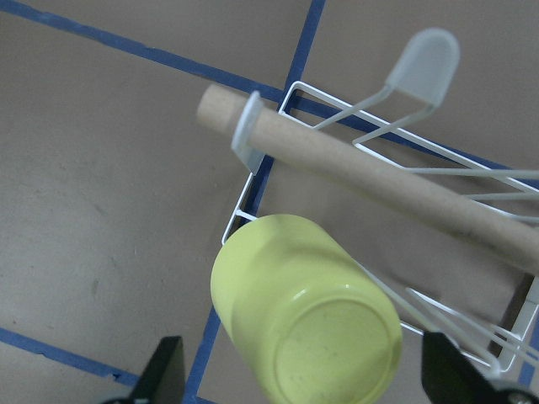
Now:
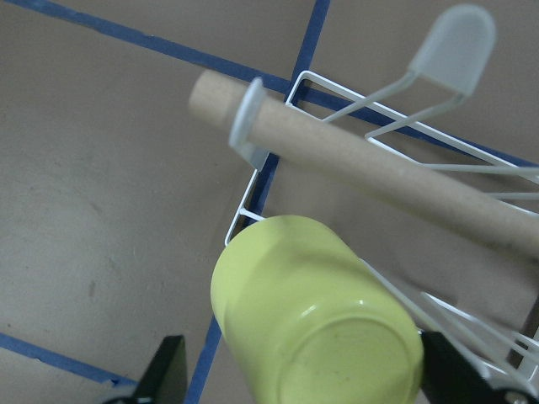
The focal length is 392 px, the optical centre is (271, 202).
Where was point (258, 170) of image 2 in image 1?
[253, 173]
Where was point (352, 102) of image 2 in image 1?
[340, 110]
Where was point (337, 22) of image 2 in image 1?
[326, 36]
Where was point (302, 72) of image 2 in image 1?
[294, 83]
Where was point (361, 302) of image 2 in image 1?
[347, 286]
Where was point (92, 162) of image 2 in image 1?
[95, 166]
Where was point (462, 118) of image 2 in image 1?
[443, 125]
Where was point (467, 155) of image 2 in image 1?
[447, 159]
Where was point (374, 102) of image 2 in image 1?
[360, 110]
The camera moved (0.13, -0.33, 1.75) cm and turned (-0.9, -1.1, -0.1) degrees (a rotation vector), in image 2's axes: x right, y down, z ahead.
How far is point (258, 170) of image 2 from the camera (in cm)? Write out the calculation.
Same point in image 1: (253, 173)
Lens distortion: small
Corrected for the turn = (253, 173) rotated by (0.9, 1.1, 0.1) degrees = (261, 167)
Shift in x = 261 - 258 = 3 px, too small to triangulate
Depth by eye: about 27.4 cm
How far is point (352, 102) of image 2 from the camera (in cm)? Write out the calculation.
Same point in image 1: (340, 110)
Lens distortion: small
Corrected for the turn = (340, 110) rotated by (0.9, 1.1, 0.1) degrees = (348, 103)
Shift in x = 348 - 352 = -4 px, too small to triangulate
Depth by eye: about 27.4 cm
